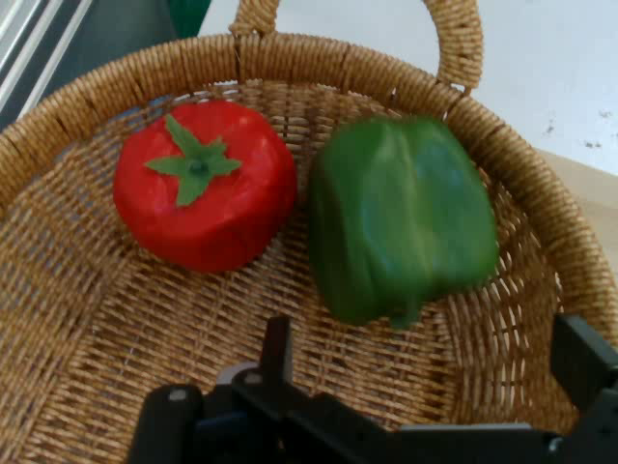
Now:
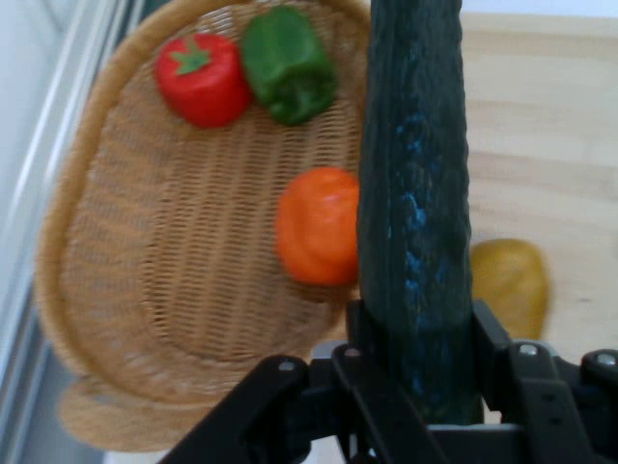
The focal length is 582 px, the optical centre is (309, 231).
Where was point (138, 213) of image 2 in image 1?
out of view
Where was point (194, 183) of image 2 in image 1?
[124, 392]
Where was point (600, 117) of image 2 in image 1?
out of view
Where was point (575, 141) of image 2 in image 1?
out of view
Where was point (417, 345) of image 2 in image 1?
out of view
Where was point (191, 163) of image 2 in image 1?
[126, 347]
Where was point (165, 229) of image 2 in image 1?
out of view
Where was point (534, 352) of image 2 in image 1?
out of view
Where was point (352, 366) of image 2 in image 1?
on the gripper
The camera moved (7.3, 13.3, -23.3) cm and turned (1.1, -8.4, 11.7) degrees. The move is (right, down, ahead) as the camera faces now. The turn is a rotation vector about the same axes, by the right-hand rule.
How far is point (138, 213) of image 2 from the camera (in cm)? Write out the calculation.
Same point in image 1: out of view, so can't triangulate
Estimated depth ≈ 50.2 cm
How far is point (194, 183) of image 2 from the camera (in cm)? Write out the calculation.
Same point in image 1: (124, 392)
Lens distortion: small
With the camera's turn undone = (124, 392) rotated by (-1.1, 8.4, -11.7) degrees = (249, 424)
Parallax in y = 424 − 183 = 241 px
Pixels from centre = 424 − 231 = 193 px
Depth = (focal length × move down − pixels from centre × move ahead) ÷ parallax = (582 × 13.3 − 193 × (-23.3)) ÷ 241 = (7740.6 − (-4496.9)) ÷ 241 = 12237.5 ÷ 241 = 50.8 cm
